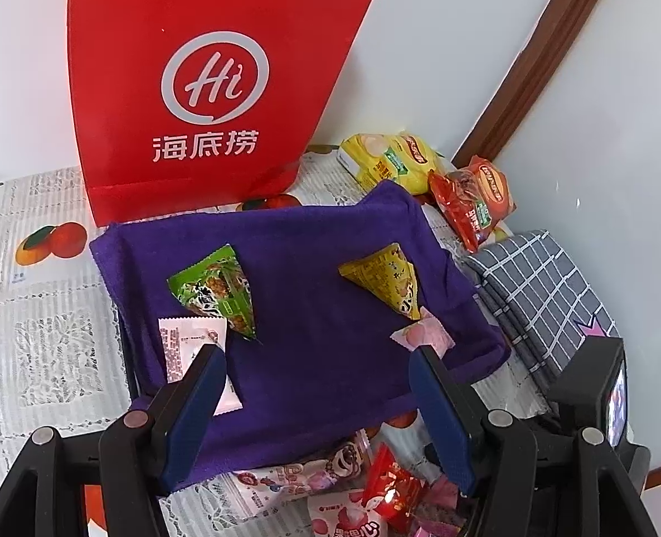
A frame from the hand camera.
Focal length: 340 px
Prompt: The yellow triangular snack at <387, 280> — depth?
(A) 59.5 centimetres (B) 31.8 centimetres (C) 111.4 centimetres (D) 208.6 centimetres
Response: B

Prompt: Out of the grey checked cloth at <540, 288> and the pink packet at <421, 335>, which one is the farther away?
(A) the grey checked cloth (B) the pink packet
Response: A

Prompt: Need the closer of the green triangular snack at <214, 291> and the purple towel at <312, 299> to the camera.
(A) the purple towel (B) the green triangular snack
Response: B

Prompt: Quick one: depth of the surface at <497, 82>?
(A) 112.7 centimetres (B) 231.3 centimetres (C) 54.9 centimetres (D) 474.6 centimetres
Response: C

